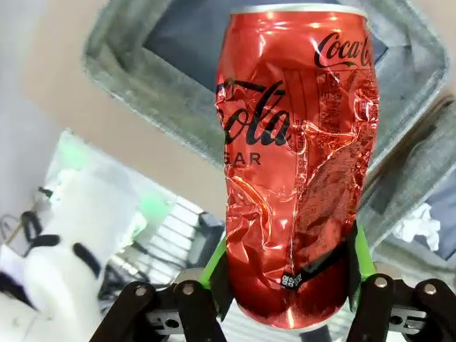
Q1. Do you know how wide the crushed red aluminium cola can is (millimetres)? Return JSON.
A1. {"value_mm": 51}

